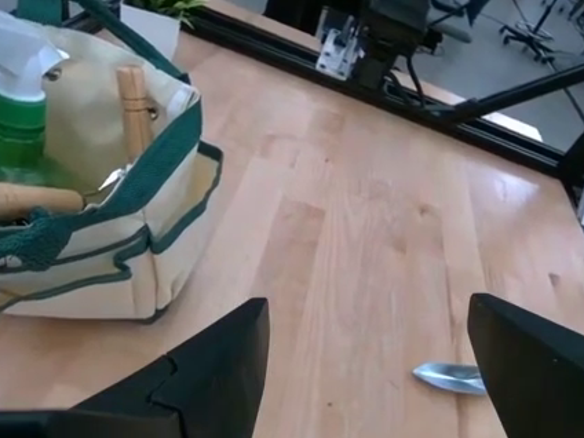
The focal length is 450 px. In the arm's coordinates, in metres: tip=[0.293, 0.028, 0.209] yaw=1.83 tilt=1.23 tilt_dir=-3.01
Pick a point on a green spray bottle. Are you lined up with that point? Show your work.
Green spray bottle: at (11, 112)
Spot straight below the gripper: below the picture
Gap right in the picture ≈ -0.168 m
Gap up in the picture ≈ 0.165 m
Picture right, in the arm's axes = (cos(yaw), sin(yaw)) = (cos(1.83), sin(1.83)) = (-0.256, 0.967)
Picture up, in the arm's axes = (-sin(yaw), cos(yaw)) = (-0.967, -0.256)
Move = gap right × picture right + gap up × picture up = -0.168 × (-0.256, 0.967) + 0.165 × (-0.967, -0.256) = (-0.117, -0.205) m
New position = tip + move = (0.293, 0.028) + (-0.117, -0.205) = (0.176, -0.177) m
Length of the move = √((-0.117)² + (-0.205)²) = 0.236 m
Lined up (within 0.02 m)? 0.236 ≥ 0.02, so no
